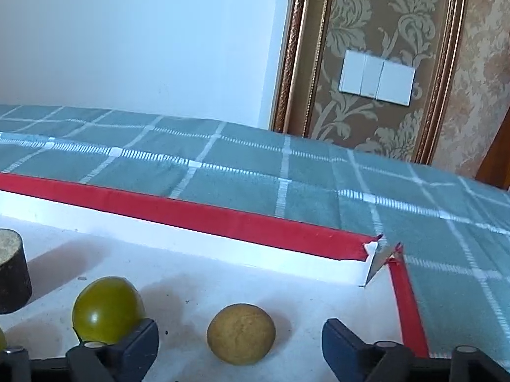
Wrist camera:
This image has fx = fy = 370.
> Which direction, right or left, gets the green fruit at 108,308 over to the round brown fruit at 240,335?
Right
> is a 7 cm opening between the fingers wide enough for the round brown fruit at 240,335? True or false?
True
